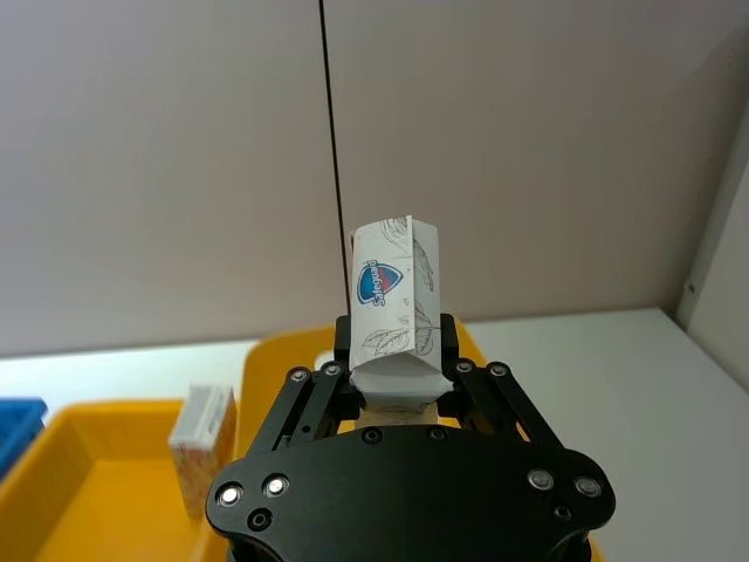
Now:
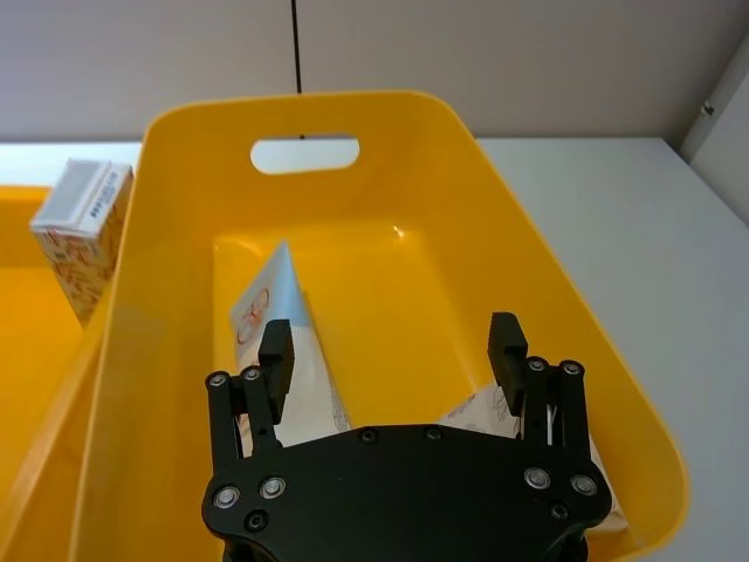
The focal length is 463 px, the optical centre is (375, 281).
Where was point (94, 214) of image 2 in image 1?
[210, 430]
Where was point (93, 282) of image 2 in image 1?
[202, 479]
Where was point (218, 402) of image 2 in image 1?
on the gripper
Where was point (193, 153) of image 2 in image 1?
[273, 369]
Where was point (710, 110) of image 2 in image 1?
[692, 288]
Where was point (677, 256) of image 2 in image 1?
[681, 424]
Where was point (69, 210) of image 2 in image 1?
[194, 427]
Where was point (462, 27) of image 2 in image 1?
[472, 244]
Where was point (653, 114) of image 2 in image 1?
[645, 289]
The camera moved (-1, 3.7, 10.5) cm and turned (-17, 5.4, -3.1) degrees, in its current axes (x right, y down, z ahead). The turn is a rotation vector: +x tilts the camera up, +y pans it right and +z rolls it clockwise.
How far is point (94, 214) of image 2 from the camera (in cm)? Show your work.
Match in image 1: (210, 430)
Lens distortion: small
Without the rotation = (210, 430) rotated by (17, -5.4, 3.1) degrees = (164, 281)
Parallax in x = 164 - 94 = 70 px
Pixels from centre = 164 - 375 = -211 px
Depth = (focal length · move right - pixels from centre · move ahead) / parallax = (463 · (-1) - (-211) · 10.5) / 70 = (-463 - (-2215.5)) / 70 = 1752.5 / 70 = 25.0 cm
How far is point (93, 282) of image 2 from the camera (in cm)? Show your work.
Match in image 1: (202, 479)
Lens distortion: small
Without the rotation = (202, 479) rotated by (17, -5.4, 3.1) degrees = (159, 325)
Parallax in x = 159 - 93 = 66 px
Pixels from centre = 159 - 375 = -216 px
Depth = (focal length · move right - pixels from centre · move ahead) / parallax = (463 · (-1) - (-216) · 10.5) / 66 = (-463 - (-2268)) / 66 = 1805 / 66 = 27.3 cm
